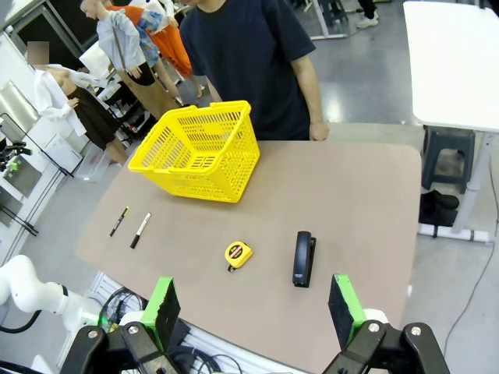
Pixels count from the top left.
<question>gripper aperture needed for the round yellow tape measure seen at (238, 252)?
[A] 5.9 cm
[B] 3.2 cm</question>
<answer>[A]</answer>
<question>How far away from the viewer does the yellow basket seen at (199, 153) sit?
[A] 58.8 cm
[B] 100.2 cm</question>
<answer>[B]</answer>
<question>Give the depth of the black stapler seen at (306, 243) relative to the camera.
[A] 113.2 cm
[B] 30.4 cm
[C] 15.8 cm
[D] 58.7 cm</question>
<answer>[D]</answer>
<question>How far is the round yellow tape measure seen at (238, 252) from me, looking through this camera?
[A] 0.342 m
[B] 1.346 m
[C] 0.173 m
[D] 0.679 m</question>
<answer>[D]</answer>
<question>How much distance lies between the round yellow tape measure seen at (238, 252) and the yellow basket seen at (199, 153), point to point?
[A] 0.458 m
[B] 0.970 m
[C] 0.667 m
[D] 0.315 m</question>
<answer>[A]</answer>
